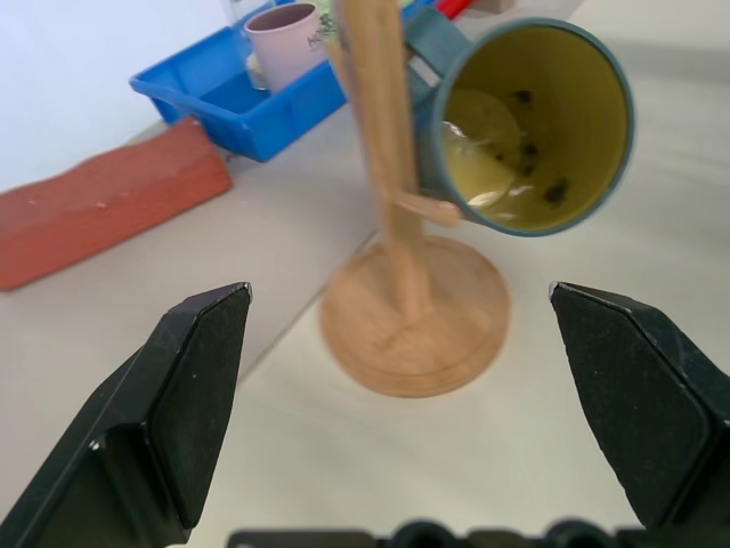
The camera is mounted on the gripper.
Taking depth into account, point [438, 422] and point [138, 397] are 225mm apart.
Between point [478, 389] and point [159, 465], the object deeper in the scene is point [478, 389].
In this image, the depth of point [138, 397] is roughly 61mm.
